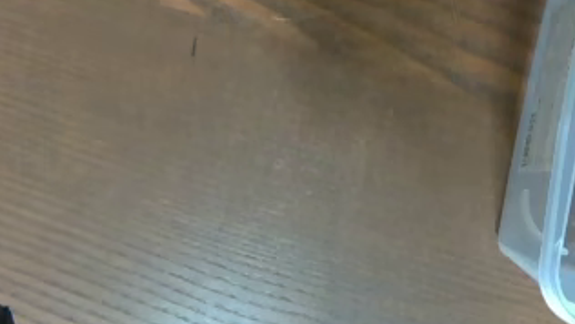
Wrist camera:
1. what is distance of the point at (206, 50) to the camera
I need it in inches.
12.1 inches
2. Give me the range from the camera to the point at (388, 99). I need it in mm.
301 millimetres
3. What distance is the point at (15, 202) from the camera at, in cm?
31.3 centimetres
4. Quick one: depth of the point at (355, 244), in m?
0.302 metres
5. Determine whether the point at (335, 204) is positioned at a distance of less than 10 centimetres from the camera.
no
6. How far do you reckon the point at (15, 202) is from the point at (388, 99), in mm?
197 millimetres
